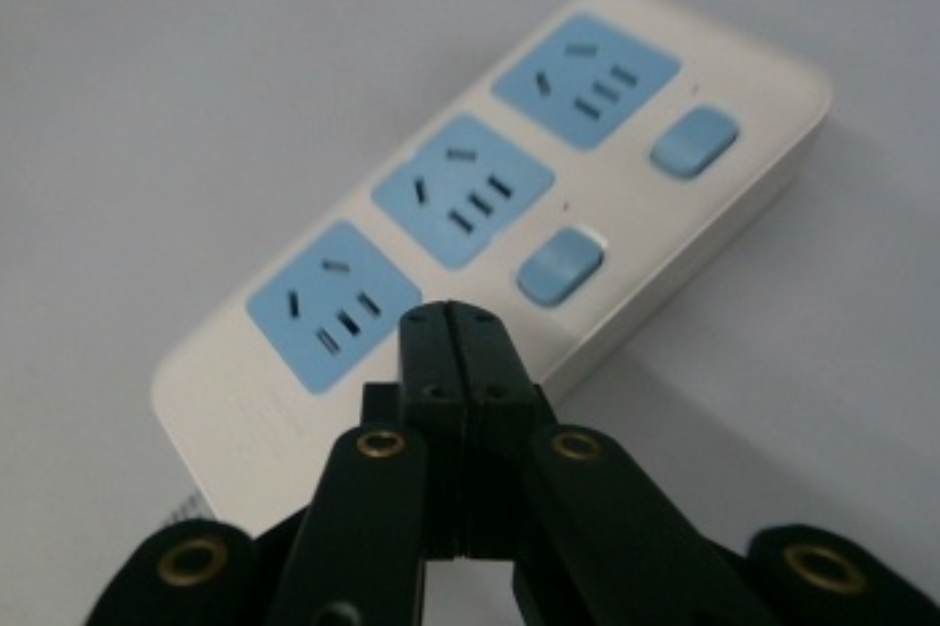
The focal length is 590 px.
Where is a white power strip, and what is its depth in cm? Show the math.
Position in the image: (594, 167)
Opposite edges: (214, 508), (742, 39)
Apparent size = sqrt((742 - 214)^2 + (508 - 39)^2) = 706 px
True size ≈ 16.3 cm
Depth = focal length * true size / apparent size = 590 * 16.3 / 706 = 13.6 cm
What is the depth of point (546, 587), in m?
0.06
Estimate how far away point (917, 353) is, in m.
0.13
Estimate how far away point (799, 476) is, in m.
0.12
